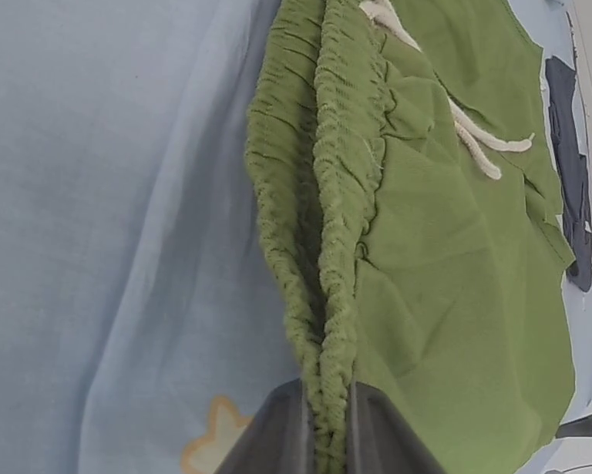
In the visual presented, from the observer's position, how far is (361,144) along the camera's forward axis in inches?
4.80

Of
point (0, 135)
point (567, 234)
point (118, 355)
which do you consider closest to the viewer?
point (0, 135)

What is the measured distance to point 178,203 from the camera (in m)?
0.121

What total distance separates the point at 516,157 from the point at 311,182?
24.8 centimetres

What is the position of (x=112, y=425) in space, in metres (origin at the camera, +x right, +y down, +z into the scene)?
(-0.051, 0.053, 0.102)

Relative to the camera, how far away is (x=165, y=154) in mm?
118

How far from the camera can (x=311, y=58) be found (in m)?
0.127

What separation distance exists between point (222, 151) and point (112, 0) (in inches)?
2.36

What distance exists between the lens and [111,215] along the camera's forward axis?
107 mm

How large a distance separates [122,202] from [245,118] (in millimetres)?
54

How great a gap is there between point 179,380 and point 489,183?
227 millimetres

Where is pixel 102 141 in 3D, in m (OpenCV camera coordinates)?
(-0.054, -0.025, 0.105)

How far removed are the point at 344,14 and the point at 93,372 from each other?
141mm

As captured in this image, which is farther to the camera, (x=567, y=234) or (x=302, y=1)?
(x=567, y=234)

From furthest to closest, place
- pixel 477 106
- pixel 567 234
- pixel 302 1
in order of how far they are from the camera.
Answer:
pixel 567 234 > pixel 477 106 > pixel 302 1

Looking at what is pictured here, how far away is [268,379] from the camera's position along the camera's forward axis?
144mm

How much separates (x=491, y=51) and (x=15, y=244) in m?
0.312

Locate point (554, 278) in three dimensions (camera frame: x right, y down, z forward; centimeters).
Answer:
(26.4, 5.0, 36.6)

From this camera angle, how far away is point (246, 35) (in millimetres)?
137

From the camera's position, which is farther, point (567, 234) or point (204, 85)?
point (567, 234)

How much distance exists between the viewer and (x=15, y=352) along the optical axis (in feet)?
0.288

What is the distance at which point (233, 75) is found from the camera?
0.134m

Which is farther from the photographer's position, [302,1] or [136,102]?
[302,1]
